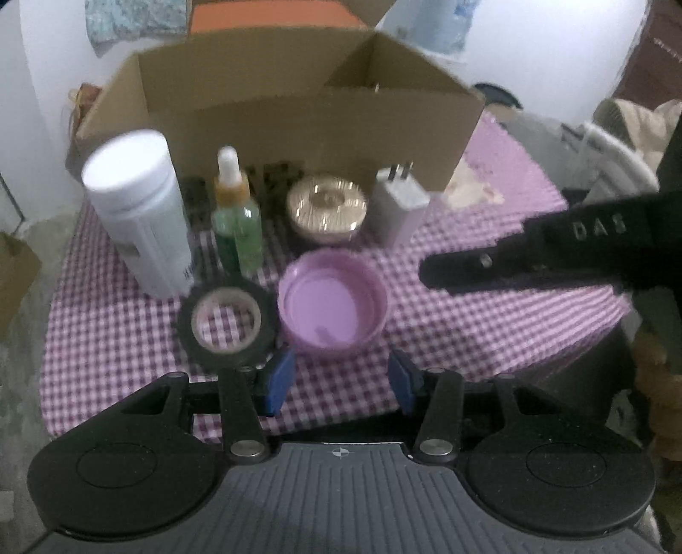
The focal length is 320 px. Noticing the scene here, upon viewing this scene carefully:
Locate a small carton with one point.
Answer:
(13, 272)

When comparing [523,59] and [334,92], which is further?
[523,59]

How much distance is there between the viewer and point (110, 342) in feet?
0.552

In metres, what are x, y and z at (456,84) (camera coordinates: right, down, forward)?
(0.099, -0.170, 0.227)

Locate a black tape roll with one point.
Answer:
(225, 320)

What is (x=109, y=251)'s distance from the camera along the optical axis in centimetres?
20.4

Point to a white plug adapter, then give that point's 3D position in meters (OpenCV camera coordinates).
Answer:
(398, 204), at (0.038, -0.051, 0.211)

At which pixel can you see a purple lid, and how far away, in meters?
[333, 302], 0.208 meters

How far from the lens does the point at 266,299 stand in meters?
0.191

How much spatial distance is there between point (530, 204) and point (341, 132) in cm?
24.8

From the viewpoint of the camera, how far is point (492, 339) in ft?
0.694

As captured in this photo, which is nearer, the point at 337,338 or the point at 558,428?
the point at 558,428

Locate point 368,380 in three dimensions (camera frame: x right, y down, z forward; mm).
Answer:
(16, 60, 184)

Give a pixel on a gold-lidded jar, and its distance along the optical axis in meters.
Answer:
[325,209], 0.201 meters

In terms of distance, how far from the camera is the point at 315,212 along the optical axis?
199 millimetres

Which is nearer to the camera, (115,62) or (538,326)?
(538,326)

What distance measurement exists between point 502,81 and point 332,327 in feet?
6.671

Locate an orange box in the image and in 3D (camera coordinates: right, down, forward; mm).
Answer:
[273, 13], at (-154, -592, 513)

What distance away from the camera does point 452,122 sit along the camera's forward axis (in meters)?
0.220

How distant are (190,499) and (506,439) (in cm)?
6.7

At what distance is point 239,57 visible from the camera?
0.921ft

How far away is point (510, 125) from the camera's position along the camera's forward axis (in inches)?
59.88

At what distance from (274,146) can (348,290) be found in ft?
0.350
